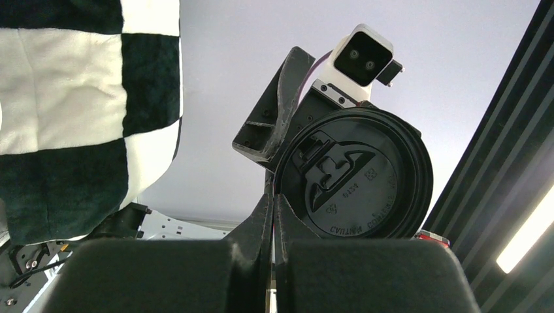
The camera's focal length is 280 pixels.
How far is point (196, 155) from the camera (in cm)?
80.0
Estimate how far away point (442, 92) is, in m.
0.73
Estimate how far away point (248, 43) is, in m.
0.66
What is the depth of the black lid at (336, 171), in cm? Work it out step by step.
Actual span ≈ 8.6 cm
Endpoints: (276, 171), (432, 173)
Span in the image = √((432 − 276)² + (173 − 171)²) = 156 px
Distance = focal length × actual span / span in the image = 280 × 8.6 / 156 = 15.4 cm
